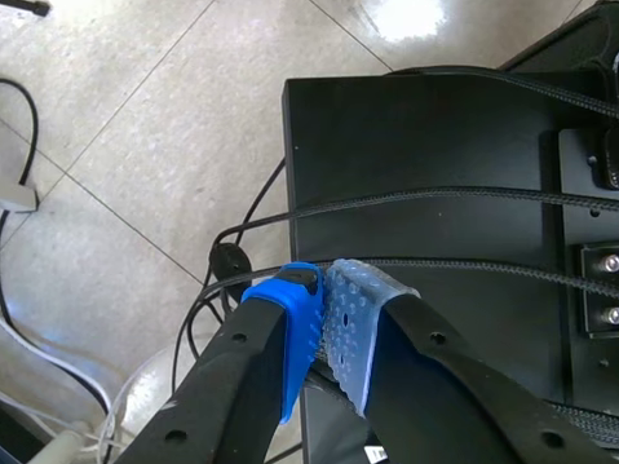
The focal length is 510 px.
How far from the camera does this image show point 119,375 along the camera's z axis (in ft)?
2.495

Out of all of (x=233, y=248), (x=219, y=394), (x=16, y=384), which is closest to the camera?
(x=219, y=394)

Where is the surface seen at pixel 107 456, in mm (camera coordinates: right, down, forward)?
(-304, 339, 728)

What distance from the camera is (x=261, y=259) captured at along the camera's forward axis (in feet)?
2.659

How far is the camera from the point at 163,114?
2.581 ft

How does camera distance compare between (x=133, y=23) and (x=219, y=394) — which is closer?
(x=219, y=394)

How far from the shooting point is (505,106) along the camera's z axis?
0.316 m

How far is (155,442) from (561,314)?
0.307 meters

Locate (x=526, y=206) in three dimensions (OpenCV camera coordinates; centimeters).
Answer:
(13.1, -1.5, 31.5)

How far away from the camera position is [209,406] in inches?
2.76

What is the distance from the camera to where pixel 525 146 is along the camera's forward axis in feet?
1.037

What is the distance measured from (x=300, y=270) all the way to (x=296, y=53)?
0.753 metres

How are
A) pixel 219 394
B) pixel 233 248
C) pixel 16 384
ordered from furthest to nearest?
pixel 16 384
pixel 233 248
pixel 219 394

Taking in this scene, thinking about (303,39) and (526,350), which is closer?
(526,350)

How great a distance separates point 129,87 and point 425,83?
23.63 inches

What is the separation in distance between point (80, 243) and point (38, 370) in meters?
0.207

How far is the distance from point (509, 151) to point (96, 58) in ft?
2.232

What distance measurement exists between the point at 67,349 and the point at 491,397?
31.68 inches

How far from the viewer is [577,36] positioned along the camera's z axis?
13.35 inches

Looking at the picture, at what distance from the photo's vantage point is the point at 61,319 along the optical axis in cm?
75.5

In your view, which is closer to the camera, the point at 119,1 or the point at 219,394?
the point at 219,394

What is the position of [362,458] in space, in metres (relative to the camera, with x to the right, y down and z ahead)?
(0.031, 0.133, 0.291)

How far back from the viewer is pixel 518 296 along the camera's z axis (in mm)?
314
